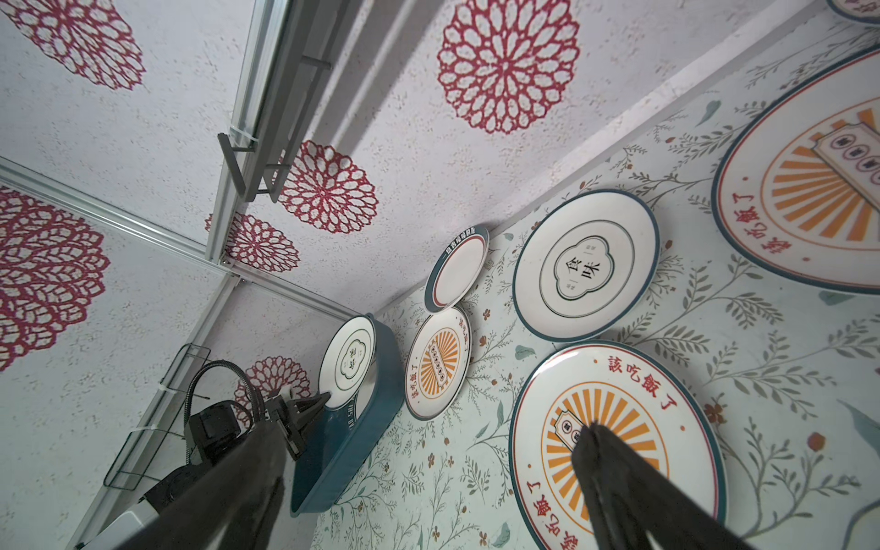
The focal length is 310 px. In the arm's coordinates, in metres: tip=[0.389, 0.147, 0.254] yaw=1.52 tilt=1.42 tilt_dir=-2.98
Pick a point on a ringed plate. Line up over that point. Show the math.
Ringed plate: pixel (438, 361)
Spot straight below the gripper: (746, 538)
Offset right in the picture ≈ -0.282 m
Offset up in the picture ≈ 0.254 m
Picture right, in the arm's axes = (cos(yaw), sin(yaw)) = (cos(1.52), sin(1.52)) = (0.051, 0.999)
Picture up, in the arm's axes = (-sin(yaw), cos(yaw)) = (-0.999, 0.051)
Move = offset right · picture right + offset up · picture up = -0.282 · (0.051, 0.999) + 0.254 · (-0.999, 0.051) = (-0.268, -0.269) m
New position = tip + move = (0.389, 0.147) + (-0.268, -0.269) = (0.121, -0.122) m
Length of the move = √((-0.268)² + (-0.269)²) = 0.380 m
Lined up before the move (within 0.02 m)? 0.380 ≥ 0.02, so no
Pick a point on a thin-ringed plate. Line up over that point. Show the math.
Thin-ringed plate: pixel (588, 256)
Spot straight below the gripper: (746, 538)
Offset right in the picture ≈ 0.003 m
Offset up in the picture ≈ 0.239 m
Picture right, in the arm's axes = (cos(yaw), sin(yaw)) = (cos(1.52), sin(1.52)) = (0.051, 0.999)
Picture up, in the arm's axes = (-sin(yaw), cos(yaw)) = (-0.999, 0.051)
Move = offset right · picture right + offset up · picture up = 0.003 · (0.051, 0.999) + 0.239 · (-0.999, 0.051) = (-0.239, 0.015) m
New position = tip + move = (0.389, 0.147) + (-0.239, 0.015) = (0.150, 0.162) m
Length of the move = √((-0.239)² + 0.015²) = 0.239 m
Lined up before the move (within 0.02 m)? 0.239 ≥ 0.02, so no
